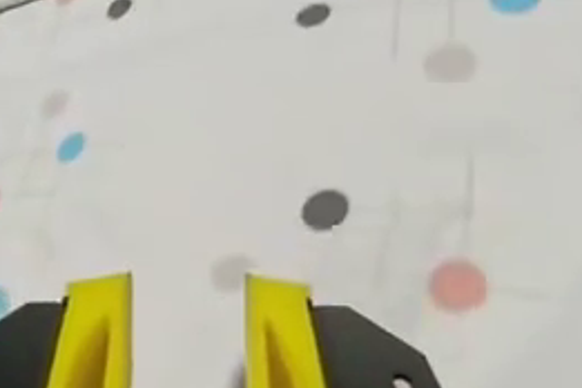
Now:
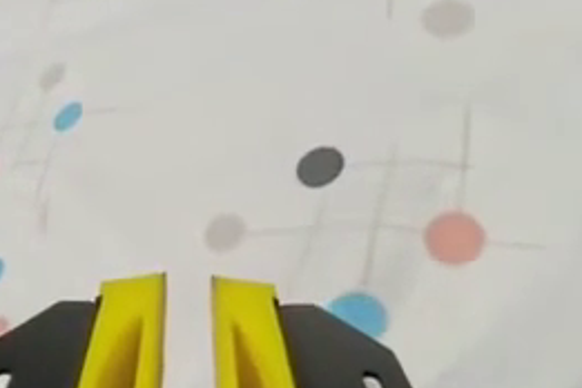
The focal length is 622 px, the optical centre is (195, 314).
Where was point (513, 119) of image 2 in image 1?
[516, 166]
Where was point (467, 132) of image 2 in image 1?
[470, 179]
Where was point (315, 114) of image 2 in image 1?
[320, 156]
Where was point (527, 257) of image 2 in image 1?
[528, 305]
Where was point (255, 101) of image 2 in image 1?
[260, 140]
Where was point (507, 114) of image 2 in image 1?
[509, 161]
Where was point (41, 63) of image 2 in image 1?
[43, 92]
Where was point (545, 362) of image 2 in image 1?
out of view
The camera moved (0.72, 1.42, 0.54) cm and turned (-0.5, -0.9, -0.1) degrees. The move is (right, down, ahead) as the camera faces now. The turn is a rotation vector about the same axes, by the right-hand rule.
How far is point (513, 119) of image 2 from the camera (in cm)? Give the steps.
Same point in image 1: (516, 166)
Lens distortion: too large to triangulate
Depth ≈ 20.5 cm
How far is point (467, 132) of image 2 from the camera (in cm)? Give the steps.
Same point in image 1: (470, 179)
Lens distortion: too large to triangulate
Depth ≈ 21.4 cm
